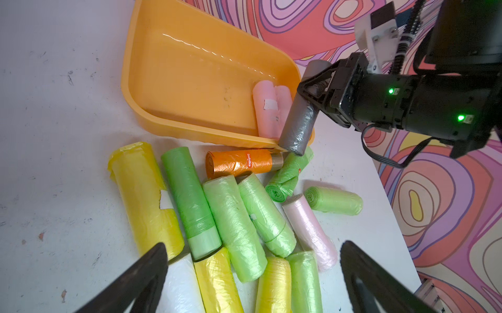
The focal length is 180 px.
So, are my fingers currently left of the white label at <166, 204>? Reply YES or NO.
NO
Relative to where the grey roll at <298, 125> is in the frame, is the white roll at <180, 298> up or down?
down
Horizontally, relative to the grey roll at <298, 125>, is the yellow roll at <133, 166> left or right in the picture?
left
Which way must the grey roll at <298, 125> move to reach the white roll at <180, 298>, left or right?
left
